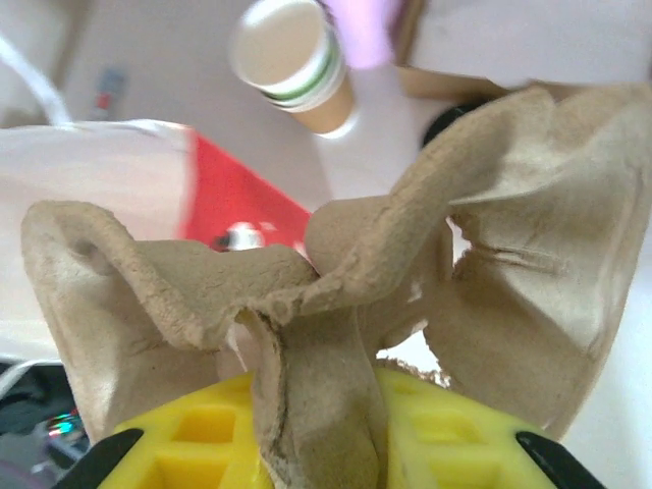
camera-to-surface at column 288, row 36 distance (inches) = 13
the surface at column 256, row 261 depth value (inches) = 4
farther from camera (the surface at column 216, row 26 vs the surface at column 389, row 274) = surface at column 216, row 26
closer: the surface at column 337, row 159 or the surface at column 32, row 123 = surface at column 337, row 159
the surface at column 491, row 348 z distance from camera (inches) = 5
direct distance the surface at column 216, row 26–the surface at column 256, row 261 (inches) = 22
